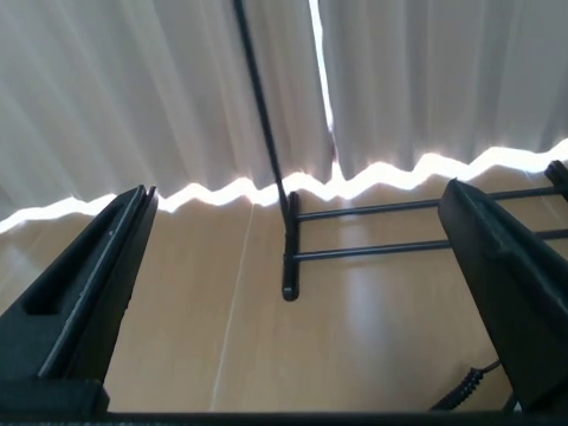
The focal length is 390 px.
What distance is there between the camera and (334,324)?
0.926 m

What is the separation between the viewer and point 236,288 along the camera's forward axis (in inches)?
42.16

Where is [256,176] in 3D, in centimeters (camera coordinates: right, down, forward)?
(-9.7, -12.5, 133.2)

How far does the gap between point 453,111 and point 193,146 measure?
0.802 metres

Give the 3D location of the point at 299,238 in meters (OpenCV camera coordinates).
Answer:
(0.044, 0.073, 1.159)

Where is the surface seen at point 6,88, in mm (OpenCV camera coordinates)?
(-882, -397, 1205)

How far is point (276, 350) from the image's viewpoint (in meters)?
0.905

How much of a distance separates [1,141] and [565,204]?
1.792 metres

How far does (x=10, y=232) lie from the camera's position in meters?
1.501

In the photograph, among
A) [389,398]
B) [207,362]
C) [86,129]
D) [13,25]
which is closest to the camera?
[389,398]

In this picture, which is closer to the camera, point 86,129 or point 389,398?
point 389,398

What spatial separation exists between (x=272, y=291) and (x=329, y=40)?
0.666 m

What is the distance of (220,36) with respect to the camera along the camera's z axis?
102.4 cm

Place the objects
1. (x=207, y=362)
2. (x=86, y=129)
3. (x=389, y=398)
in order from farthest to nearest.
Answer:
(x=86, y=129), (x=207, y=362), (x=389, y=398)

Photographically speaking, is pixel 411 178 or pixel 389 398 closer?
pixel 389 398

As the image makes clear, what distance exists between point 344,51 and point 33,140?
3.562 ft

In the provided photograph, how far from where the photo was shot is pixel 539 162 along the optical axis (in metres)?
1.183

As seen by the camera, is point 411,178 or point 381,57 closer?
point 381,57

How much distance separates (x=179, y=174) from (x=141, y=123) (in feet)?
0.765

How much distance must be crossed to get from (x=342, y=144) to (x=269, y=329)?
0.595 meters

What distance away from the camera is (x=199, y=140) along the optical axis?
1.263 metres

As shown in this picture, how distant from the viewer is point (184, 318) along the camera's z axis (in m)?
1.028

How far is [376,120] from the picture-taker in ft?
3.886
